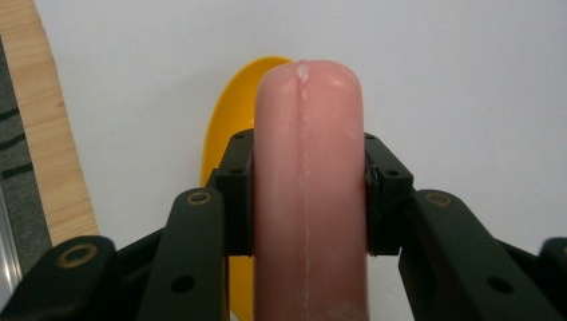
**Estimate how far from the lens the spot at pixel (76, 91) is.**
It's roughly 0.191 metres from the lens.

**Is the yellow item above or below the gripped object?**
Below

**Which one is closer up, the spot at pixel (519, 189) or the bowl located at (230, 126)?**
That's the bowl located at (230, 126).

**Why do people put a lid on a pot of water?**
To make it boil faster

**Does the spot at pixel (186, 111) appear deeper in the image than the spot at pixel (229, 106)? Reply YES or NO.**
YES

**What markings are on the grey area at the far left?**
dark stripes

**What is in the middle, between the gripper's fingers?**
It is a long pink object with a rounded end.

